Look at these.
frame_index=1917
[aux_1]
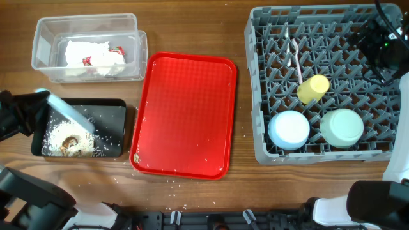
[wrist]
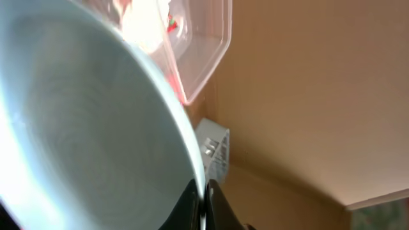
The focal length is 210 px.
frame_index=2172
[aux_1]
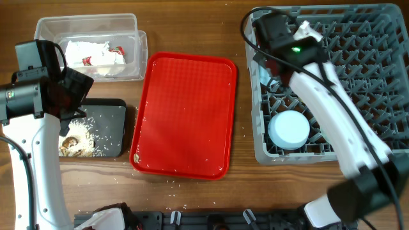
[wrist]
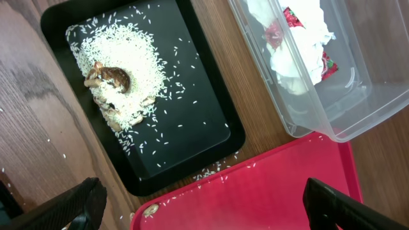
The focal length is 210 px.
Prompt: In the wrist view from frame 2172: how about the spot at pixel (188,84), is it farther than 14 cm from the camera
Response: yes

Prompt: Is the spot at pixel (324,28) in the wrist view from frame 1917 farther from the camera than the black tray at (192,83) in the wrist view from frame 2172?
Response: yes

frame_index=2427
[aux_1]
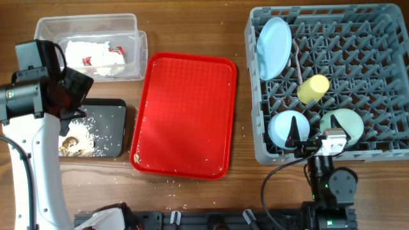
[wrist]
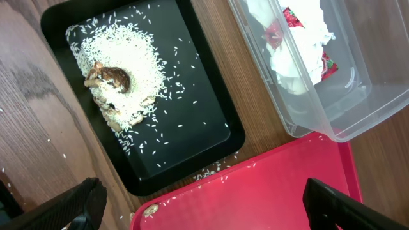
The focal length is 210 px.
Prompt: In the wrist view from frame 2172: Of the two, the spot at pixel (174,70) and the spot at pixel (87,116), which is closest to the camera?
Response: spot at pixel (87,116)

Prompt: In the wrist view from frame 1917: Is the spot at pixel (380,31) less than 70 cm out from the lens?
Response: yes

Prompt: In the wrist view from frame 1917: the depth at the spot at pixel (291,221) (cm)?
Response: 93.1

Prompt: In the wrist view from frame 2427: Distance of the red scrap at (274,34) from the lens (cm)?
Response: 32.1

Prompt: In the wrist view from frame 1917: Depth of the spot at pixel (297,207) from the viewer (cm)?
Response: 96.2

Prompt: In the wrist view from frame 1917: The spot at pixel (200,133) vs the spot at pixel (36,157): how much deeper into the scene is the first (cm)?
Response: 56.1

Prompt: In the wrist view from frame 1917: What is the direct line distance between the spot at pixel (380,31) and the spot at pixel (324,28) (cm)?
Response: 9.8

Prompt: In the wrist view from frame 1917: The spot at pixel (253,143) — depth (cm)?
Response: 92.6

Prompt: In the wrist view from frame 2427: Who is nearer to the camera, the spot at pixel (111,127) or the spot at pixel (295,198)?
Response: spot at pixel (111,127)

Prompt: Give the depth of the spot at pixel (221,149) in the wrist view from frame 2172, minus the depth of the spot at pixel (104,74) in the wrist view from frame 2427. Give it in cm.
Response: 4.5

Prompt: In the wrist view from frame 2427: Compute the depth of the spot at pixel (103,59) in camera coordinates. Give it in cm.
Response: 30.0

